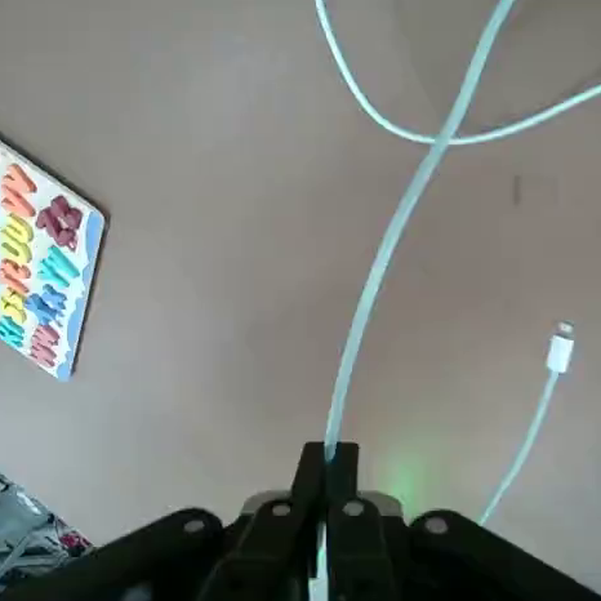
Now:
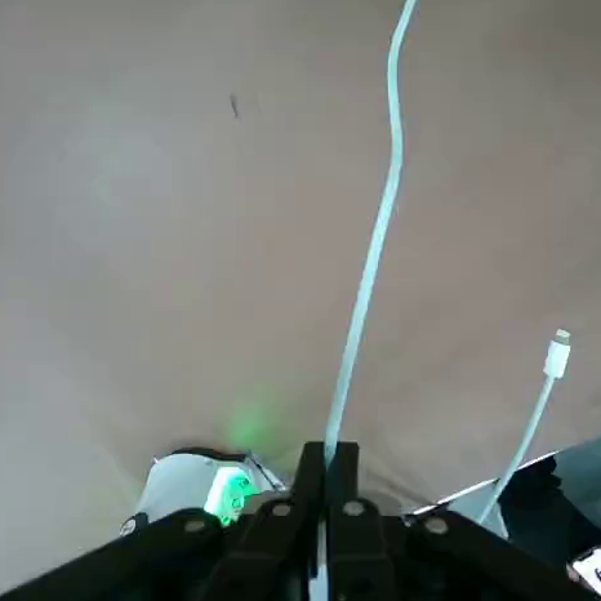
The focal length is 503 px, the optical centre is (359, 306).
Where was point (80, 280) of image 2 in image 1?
[251, 337]
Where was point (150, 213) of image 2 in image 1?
[354, 290]
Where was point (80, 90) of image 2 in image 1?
[292, 134]
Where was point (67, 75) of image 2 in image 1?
[278, 113]
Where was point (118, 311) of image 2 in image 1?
[289, 375]
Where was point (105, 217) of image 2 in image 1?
[294, 283]
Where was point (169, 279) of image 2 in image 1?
[361, 360]
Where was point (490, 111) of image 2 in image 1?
out of view
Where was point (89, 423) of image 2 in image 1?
[236, 458]
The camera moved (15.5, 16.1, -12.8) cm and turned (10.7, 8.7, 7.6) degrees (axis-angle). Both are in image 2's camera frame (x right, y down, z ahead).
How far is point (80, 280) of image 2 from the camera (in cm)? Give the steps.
Same point in image 1: (251, 337)
Lens distortion: small
With the camera's turn undone = (251, 337) rotated by (-10.7, -8.7, -7.6) degrees = (175, 458)
Shift in y = 458 - 280 = 178 px
Pixels from centre = 458 - 306 = 152 px
Depth = (focal length * move down - pixels from centre * move ahead) / shift = (503 * 16.1 - 152 * (-12.8)) / 178 = (8098.3 - (-1945.6)) / 178 = 10043.9 / 178 = 56.4 cm
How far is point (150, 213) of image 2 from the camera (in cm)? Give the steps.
Same point in image 1: (354, 290)
Lens distortion: small
With the camera's turn undone = (354, 290) rotated by (-10.7, -8.7, -7.6) degrees = (281, 391)
Shift in y = 391 - 213 = 178 px
Pixels from centre = 391 - 306 = 85 px
Depth = (focal length * move down - pixels from centre * move ahead) / shift = (503 * 16.1 - 85 * (-12.8)) / 178 = (8098.3 - (-1088)) / 178 = 9186.3 / 178 = 51.6 cm
